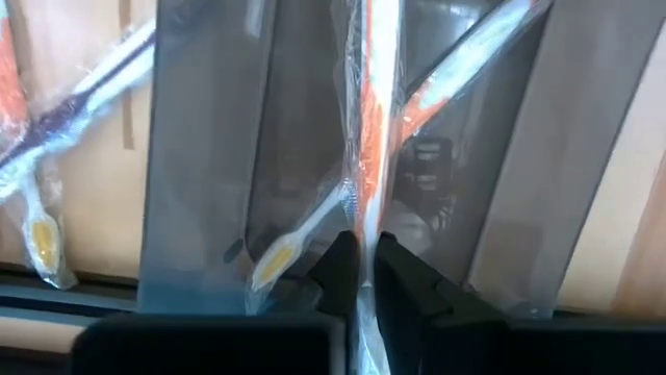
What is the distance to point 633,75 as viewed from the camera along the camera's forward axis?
15.2cm

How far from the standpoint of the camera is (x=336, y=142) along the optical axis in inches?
6.34

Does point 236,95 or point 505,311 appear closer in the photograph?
point 236,95

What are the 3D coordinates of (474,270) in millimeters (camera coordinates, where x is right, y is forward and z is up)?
(74, 176, -42)

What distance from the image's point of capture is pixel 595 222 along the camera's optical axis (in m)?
0.168

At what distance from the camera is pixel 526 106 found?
0.517 feet

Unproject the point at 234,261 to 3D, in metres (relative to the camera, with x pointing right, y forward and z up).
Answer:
(-0.050, 0.172, -0.037)

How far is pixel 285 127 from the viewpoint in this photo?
6.38 inches

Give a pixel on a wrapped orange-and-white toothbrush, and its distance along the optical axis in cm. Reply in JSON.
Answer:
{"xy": [369, 125], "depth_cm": 10.4}

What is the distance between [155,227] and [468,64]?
17.0 cm

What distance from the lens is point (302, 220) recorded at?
0.167 m

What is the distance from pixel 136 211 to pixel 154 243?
20mm

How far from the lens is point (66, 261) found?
0.180 metres

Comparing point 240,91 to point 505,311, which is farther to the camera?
point 505,311

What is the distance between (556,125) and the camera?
15.9 centimetres

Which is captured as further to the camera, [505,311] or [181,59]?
[505,311]

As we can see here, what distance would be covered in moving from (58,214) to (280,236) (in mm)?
119

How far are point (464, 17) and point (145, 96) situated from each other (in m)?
0.153
